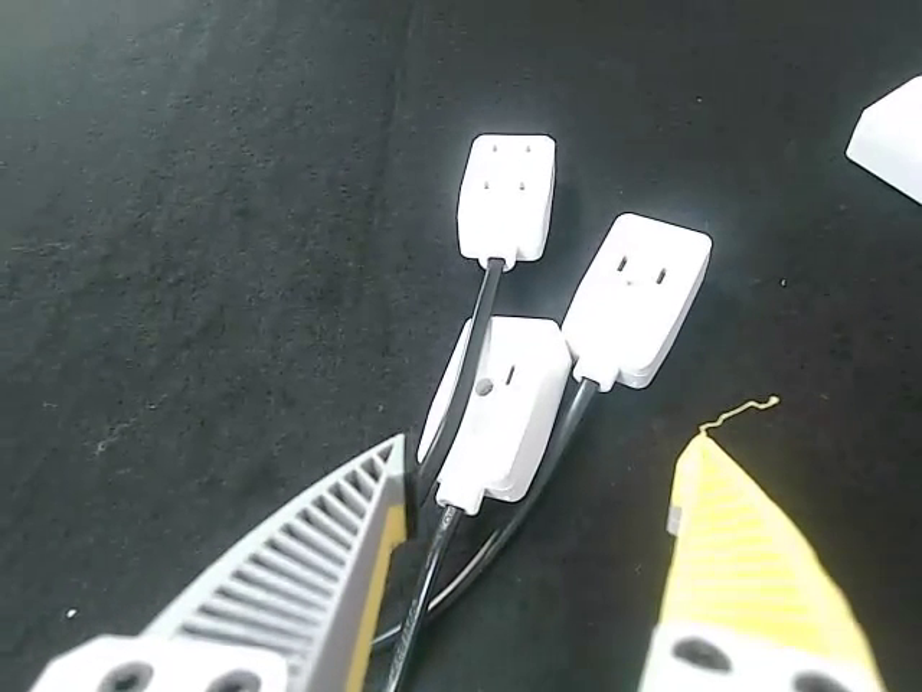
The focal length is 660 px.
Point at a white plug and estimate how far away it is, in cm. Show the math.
Pixel: (641, 281)
Endpoints: (584, 280), (680, 325)
Size in the image = sqrt((680 - 584)**2 + (325 - 280)**2) = 106 px
Real size ~ 3.0 cm
Depth = focal length * real size / size in the image = 660 * 3.0 / 106 = 18.7 cm
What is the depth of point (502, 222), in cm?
20.5
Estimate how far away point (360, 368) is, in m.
0.208
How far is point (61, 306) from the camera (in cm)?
23.8
